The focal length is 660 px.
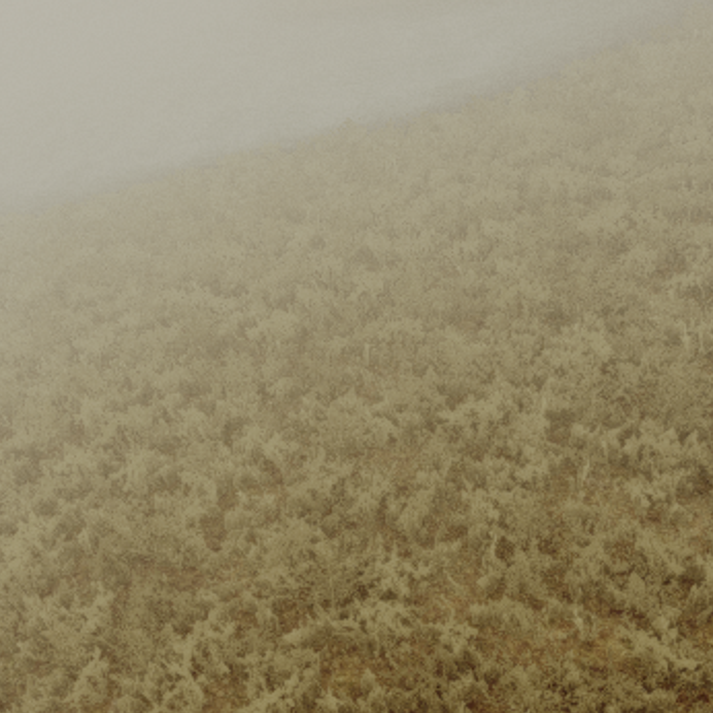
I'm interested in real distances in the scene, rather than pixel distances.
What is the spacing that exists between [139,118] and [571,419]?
70.3 feet

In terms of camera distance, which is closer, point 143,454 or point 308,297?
point 143,454

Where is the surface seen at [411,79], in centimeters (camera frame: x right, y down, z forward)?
(144, -812, 2034)

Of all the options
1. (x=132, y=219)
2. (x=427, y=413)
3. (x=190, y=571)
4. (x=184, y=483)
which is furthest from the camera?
(x=132, y=219)

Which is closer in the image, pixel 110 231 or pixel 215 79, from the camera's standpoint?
pixel 110 231

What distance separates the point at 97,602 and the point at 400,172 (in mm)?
10793

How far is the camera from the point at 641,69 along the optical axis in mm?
16282

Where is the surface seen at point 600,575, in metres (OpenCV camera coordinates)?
(1.94, 1.81, 5.70)

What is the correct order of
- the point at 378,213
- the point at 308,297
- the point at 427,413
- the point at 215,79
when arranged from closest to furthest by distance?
the point at 427,413, the point at 308,297, the point at 378,213, the point at 215,79

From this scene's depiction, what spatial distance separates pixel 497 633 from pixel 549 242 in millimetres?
6468

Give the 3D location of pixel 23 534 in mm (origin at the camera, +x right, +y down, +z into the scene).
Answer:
(-3511, 1883, 6415)

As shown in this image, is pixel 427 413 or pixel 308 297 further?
pixel 308 297

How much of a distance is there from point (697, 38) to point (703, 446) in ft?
46.3

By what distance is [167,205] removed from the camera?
14.1 metres

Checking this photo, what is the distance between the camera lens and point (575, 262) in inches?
369

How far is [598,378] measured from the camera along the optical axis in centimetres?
720

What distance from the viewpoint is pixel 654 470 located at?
6.70 meters

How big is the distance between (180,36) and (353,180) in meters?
29.7

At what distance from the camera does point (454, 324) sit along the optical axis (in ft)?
31.2

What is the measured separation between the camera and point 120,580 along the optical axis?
6.52 metres

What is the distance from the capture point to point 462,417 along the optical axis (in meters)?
7.12

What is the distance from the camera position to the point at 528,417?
7317mm

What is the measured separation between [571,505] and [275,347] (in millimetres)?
4563
